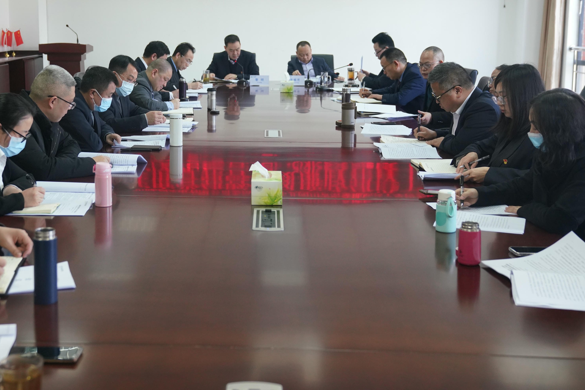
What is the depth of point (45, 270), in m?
2.184
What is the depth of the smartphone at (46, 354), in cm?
187.0
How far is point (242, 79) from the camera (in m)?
9.401
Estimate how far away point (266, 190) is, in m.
3.406
